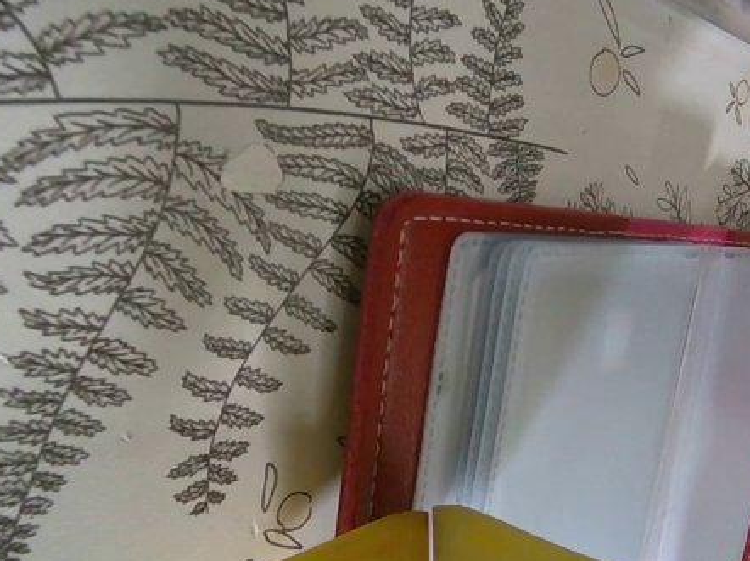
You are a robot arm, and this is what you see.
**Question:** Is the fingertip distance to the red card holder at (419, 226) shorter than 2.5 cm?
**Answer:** No.

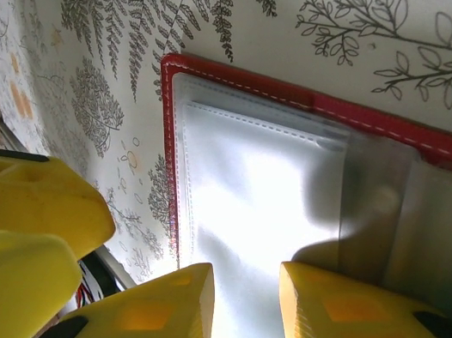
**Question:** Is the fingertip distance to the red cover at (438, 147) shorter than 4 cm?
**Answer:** No.

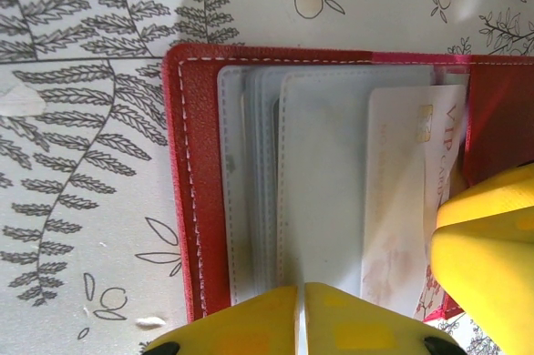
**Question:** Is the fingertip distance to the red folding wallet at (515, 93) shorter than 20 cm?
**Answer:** Yes.

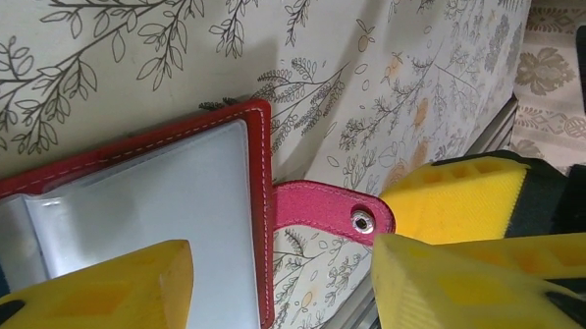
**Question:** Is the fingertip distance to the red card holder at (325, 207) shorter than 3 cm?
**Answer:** No.

